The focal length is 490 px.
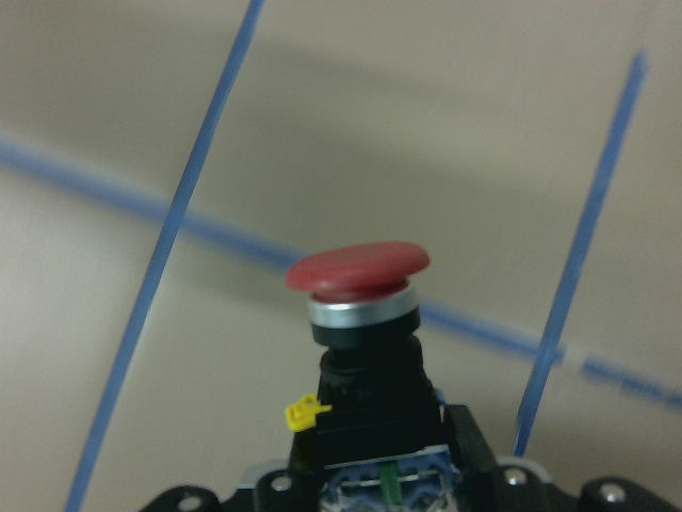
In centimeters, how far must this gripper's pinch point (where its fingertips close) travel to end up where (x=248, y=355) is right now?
16.6

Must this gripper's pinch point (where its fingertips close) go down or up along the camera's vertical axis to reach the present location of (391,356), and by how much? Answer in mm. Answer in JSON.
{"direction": "up", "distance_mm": 34}

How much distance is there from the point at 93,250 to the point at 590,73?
1.119 feet

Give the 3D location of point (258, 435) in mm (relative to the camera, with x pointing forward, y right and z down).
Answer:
(305, -54, 112)

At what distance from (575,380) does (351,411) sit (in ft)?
0.748

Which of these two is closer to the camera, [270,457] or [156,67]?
[270,457]

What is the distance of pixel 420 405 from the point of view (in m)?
0.119

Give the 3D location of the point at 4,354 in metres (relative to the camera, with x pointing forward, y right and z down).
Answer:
(0.316, -0.219, 0.064)

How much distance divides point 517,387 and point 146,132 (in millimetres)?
287

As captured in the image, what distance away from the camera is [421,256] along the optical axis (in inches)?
4.98

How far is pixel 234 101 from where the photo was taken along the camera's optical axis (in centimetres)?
32.7

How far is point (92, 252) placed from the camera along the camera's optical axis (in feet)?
1.049

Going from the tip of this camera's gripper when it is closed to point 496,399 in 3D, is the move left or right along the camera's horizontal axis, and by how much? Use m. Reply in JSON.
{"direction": "right", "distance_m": 0.079}

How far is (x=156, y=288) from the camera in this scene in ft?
1.030

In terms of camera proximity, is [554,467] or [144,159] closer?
[554,467]

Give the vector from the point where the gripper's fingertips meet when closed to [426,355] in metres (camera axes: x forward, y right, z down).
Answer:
(0.143, 0.038, 0.003)

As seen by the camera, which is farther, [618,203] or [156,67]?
[156,67]

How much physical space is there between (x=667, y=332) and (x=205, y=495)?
293 mm

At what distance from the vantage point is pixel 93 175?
325 millimetres

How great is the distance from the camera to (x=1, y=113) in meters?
0.334

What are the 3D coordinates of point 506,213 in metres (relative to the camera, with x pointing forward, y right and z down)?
(0.309, 0.101, -0.026)

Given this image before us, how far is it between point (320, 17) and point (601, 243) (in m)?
0.234

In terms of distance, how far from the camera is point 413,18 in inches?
12.91

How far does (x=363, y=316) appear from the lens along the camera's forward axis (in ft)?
0.389

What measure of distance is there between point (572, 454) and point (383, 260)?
242mm
